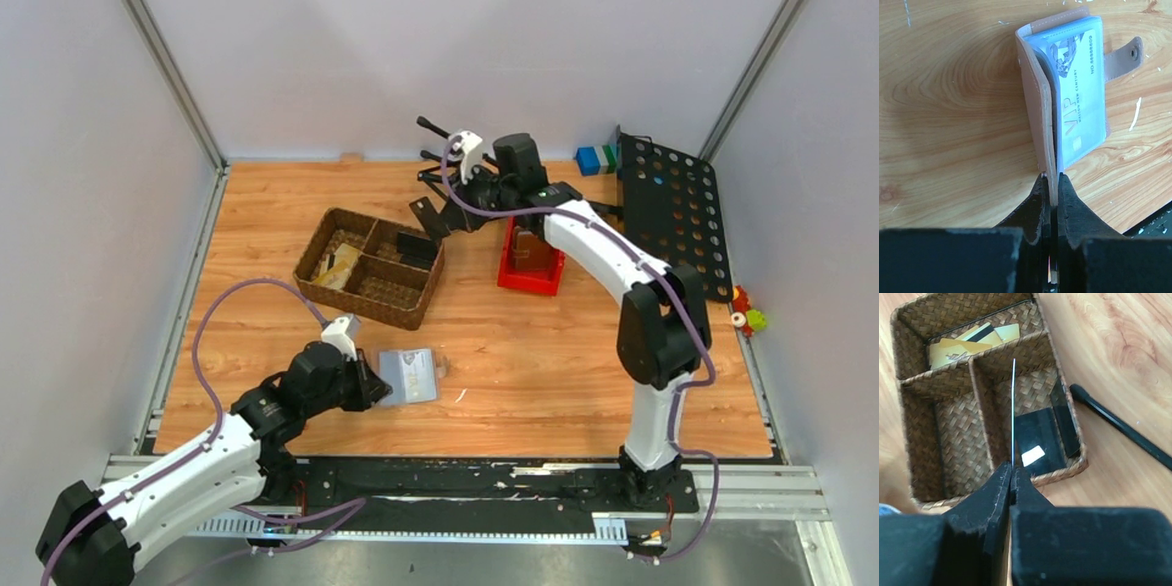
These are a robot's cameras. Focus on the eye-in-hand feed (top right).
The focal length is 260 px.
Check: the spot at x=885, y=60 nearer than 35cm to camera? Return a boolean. true
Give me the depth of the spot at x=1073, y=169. Approximately 21cm.
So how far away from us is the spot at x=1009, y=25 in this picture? 18cm.
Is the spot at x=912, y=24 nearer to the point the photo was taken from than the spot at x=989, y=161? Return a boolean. true
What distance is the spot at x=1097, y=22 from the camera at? Estimated at 16cm.
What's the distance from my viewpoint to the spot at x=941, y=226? The camera is 17cm from the spot at x=941, y=226.
